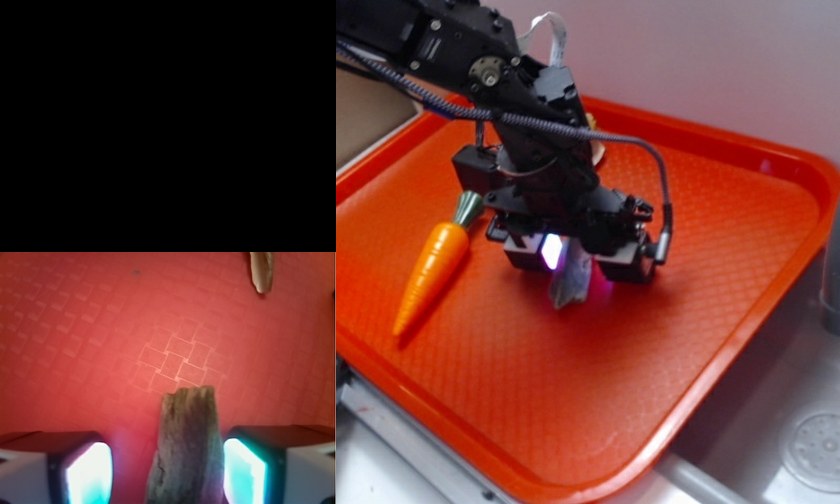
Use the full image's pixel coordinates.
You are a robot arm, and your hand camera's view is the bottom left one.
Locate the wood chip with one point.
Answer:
(184,446)

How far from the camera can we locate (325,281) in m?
0.09
